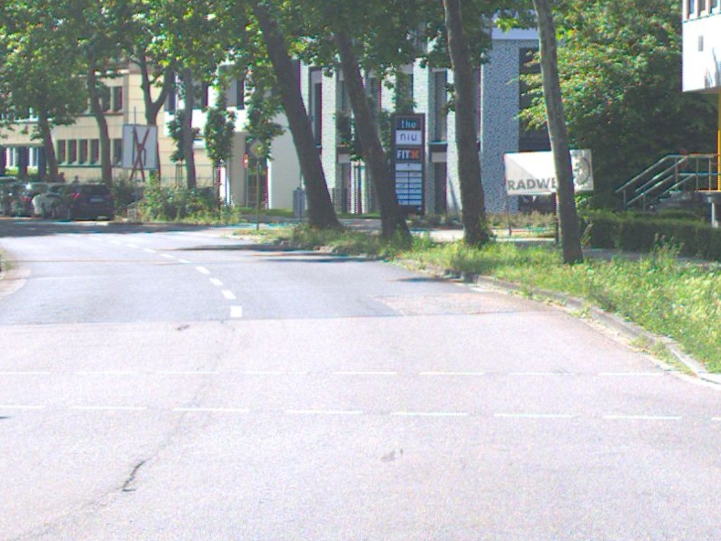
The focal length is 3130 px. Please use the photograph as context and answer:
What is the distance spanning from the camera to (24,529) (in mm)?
12915

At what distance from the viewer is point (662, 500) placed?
14409 millimetres

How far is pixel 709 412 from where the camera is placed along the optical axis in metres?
19.8

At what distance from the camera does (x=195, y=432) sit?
18166 millimetres

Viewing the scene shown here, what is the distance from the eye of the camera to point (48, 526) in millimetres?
13089

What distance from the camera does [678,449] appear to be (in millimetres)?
17206
